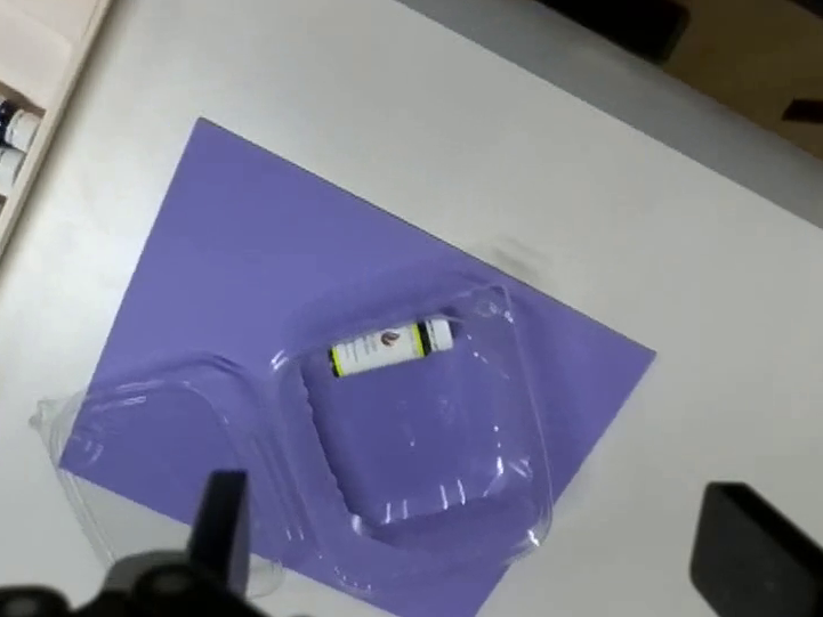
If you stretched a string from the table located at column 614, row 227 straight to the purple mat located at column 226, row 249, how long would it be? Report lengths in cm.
24cm
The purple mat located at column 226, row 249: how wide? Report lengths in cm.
33cm
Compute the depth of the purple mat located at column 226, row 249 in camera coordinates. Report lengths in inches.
21in
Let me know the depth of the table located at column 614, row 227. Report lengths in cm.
52cm
